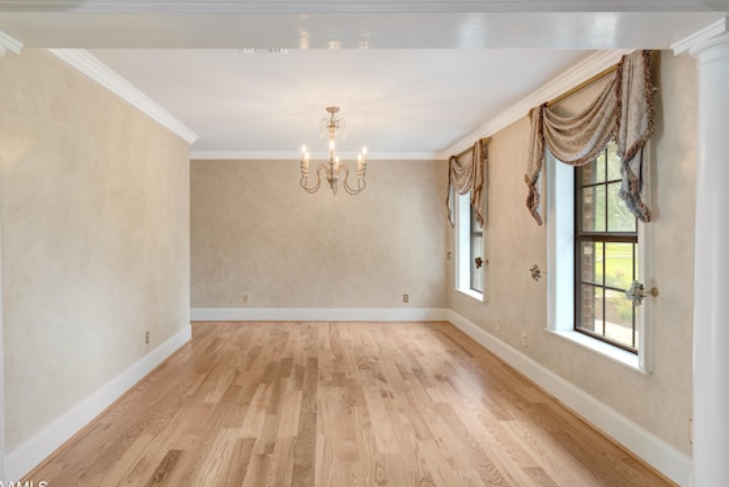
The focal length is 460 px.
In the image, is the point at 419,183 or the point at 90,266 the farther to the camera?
the point at 419,183

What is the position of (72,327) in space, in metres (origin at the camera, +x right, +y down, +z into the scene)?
(-1.97, 0.57, 3.05)

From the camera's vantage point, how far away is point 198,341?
5.66m

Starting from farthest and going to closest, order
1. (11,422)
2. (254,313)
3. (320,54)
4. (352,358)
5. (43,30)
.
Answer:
(254,313) → (352,358) → (320,54) → (11,422) → (43,30)

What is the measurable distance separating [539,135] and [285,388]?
9.91ft

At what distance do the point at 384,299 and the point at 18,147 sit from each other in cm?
532

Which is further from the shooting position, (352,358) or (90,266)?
(352,358)

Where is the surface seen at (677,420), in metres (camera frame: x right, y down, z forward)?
(1.65, 0.94, 2.51)

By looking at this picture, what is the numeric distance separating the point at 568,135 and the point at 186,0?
2660 mm

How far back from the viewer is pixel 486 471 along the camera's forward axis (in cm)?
259

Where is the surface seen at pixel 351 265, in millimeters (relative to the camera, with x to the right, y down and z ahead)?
(-207, 330, 7076)

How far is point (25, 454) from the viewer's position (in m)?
2.51

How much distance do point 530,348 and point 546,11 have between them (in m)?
3.15

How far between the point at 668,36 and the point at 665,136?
0.69 m

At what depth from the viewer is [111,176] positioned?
362 cm

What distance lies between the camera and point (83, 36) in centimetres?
201

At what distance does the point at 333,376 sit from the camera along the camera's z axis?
14.2 ft

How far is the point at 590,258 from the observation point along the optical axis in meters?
3.62

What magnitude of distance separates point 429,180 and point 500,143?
86.7 inches

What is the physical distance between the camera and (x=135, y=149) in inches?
160

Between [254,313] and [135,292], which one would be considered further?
[254,313]

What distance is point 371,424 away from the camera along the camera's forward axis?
322cm

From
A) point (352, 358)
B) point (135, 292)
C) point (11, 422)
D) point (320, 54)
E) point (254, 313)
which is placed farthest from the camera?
point (254, 313)
